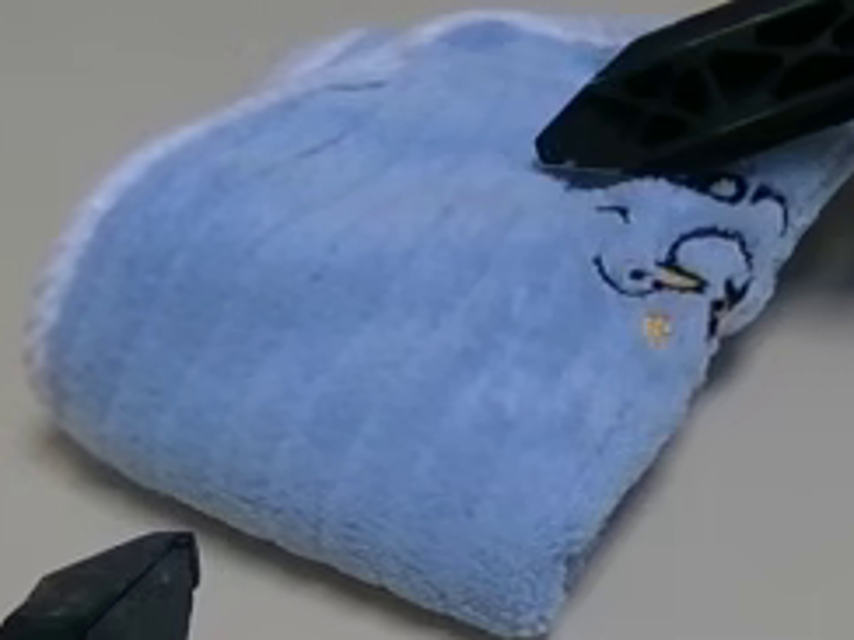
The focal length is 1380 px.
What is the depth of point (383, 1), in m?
0.46
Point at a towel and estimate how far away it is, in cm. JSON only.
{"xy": [400, 347], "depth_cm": 25.4}
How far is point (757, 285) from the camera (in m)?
0.28
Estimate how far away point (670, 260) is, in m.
0.27
